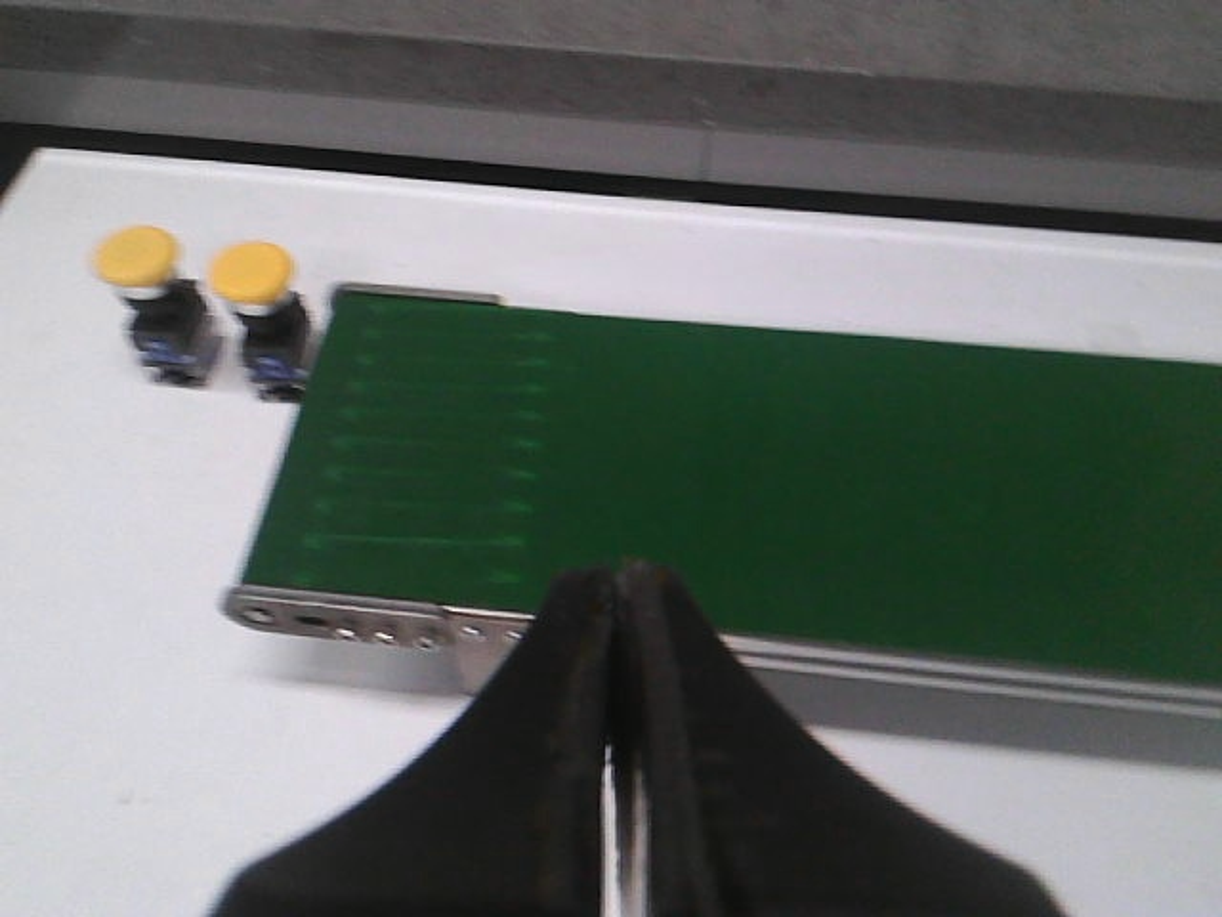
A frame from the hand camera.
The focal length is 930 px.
1. How wide is the yellow button seen at (138,256), for grasping purposes?
[A] 1.6 centimetres [B] 16.8 centimetres [C] 3.5 centimetres [D] 7.7 centimetres
C
